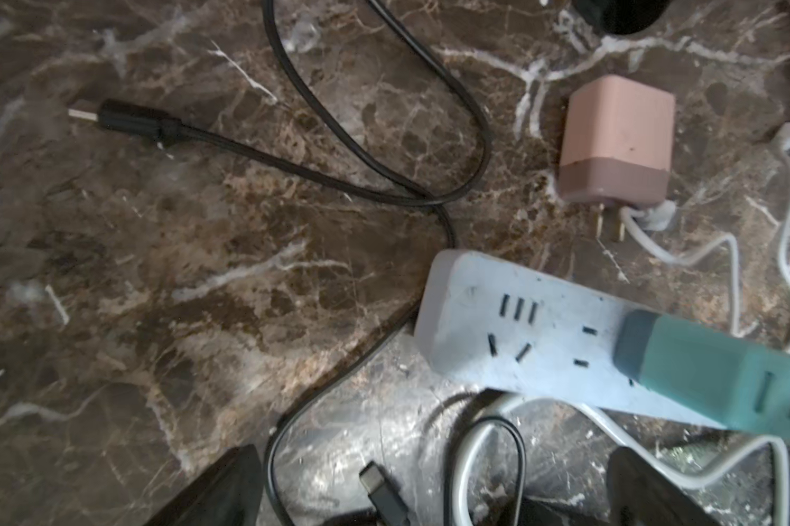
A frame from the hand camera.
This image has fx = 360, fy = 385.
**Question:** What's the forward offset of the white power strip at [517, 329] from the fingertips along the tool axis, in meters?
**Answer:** Close to 0.045 m.

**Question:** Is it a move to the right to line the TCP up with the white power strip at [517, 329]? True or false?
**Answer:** true

